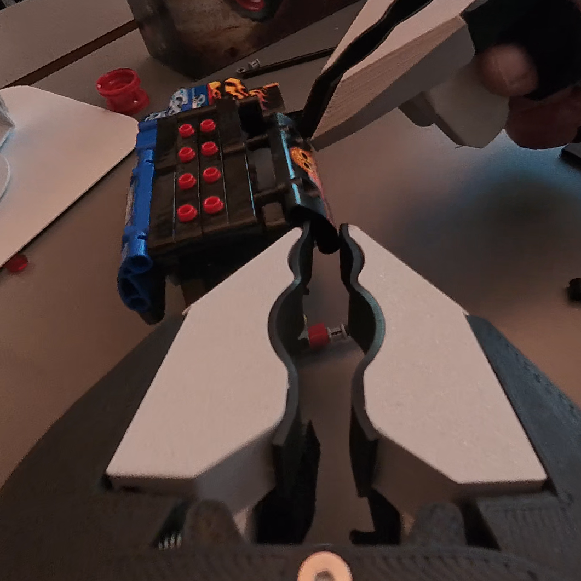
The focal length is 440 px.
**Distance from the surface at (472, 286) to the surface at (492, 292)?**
0.009 metres.

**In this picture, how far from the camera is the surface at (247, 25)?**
0.337 metres.

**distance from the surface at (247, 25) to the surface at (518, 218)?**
0.254 metres.

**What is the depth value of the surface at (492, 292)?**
0.200 metres.

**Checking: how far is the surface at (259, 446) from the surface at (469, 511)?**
0.032 metres.

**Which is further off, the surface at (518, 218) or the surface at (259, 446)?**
The surface at (518, 218).

